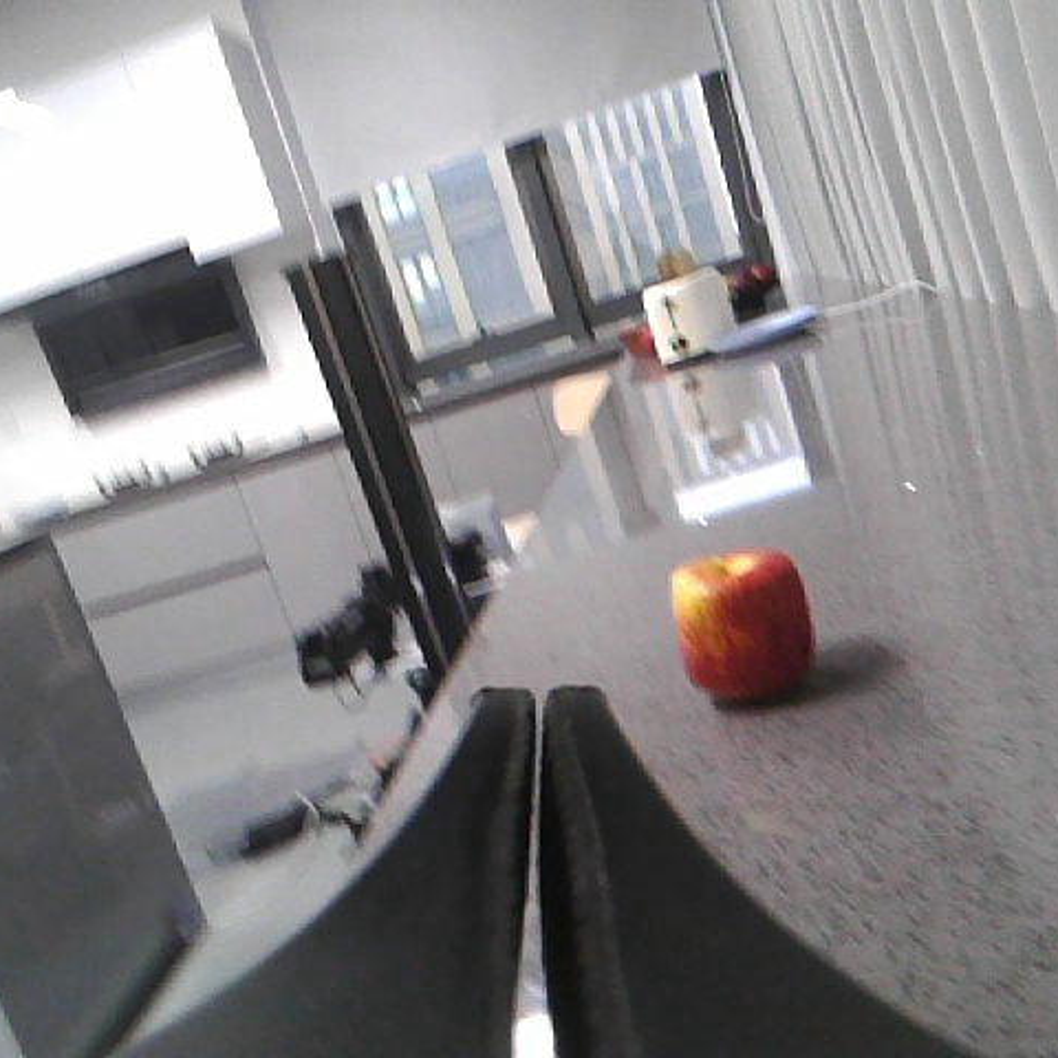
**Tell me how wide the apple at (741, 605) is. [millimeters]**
61

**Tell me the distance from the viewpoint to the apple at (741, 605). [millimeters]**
503

